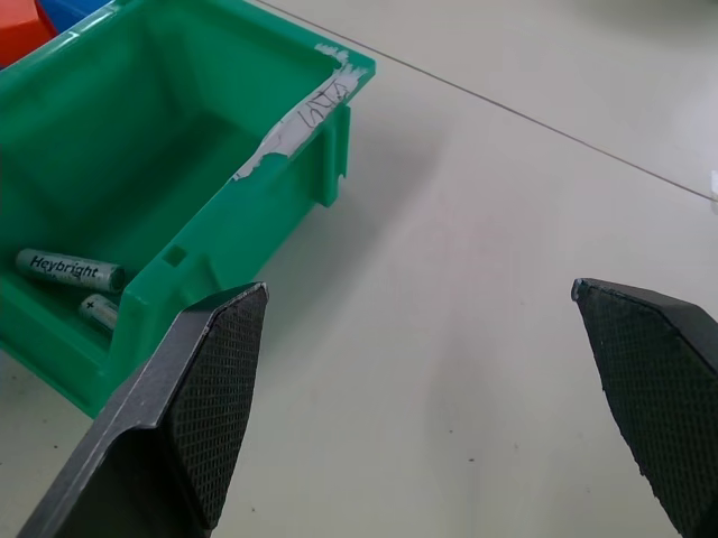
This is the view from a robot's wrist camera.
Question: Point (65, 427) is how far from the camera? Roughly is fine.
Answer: about 19 centimeters

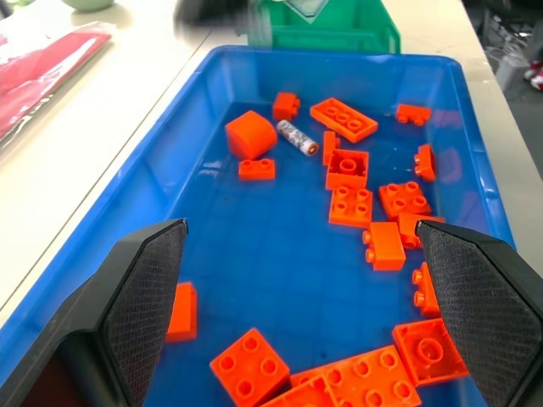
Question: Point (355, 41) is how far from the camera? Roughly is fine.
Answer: about 32 centimeters

